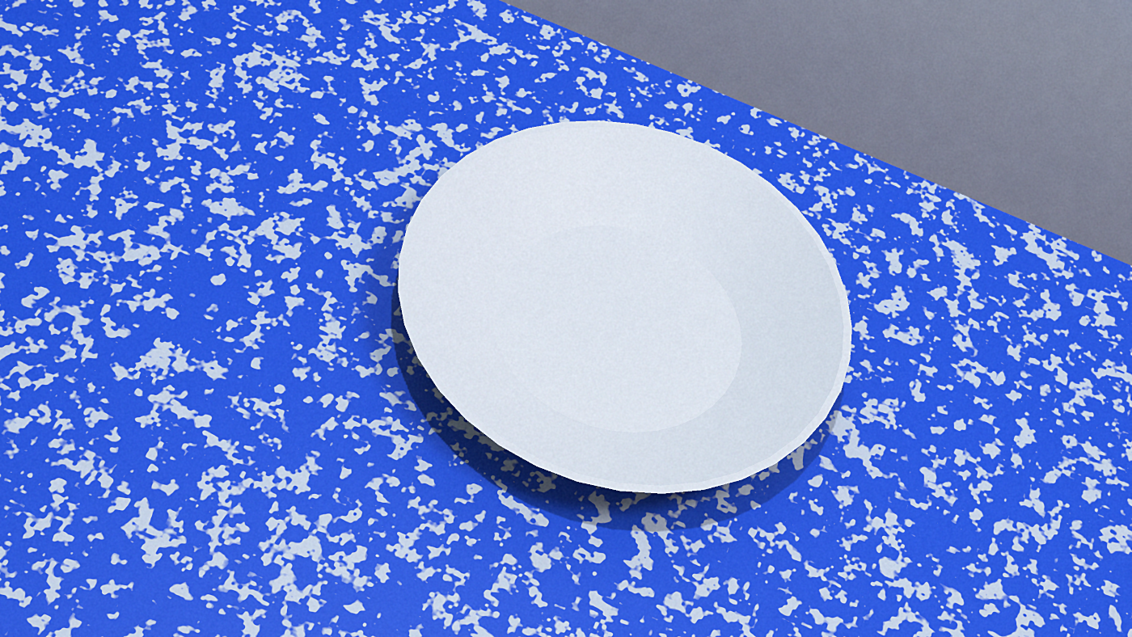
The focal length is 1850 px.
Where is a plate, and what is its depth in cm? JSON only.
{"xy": [624, 306], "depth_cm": 66.6}
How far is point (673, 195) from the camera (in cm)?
69.1
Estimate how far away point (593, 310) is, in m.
0.662
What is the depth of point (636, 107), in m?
0.731
